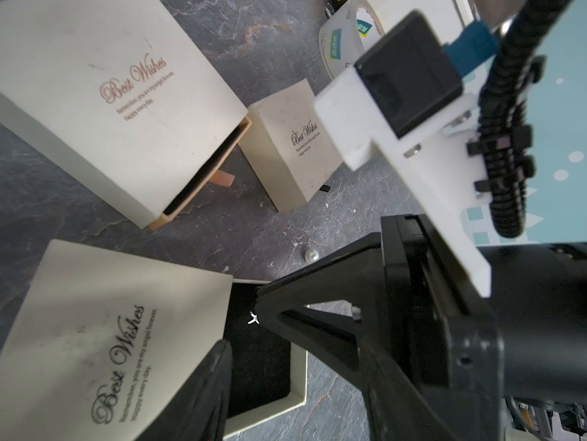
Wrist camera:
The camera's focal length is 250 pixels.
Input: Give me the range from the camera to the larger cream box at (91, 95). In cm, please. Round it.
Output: 11 centimetres.
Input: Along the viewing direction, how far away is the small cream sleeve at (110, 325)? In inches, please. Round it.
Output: 4 inches.
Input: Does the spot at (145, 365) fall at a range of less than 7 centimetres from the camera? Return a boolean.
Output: False
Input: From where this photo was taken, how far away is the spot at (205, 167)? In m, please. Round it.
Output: 0.15 metres.
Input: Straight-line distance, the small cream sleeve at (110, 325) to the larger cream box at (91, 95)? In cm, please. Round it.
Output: 9 centimetres.
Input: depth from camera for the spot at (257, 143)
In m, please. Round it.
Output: 0.19 metres.
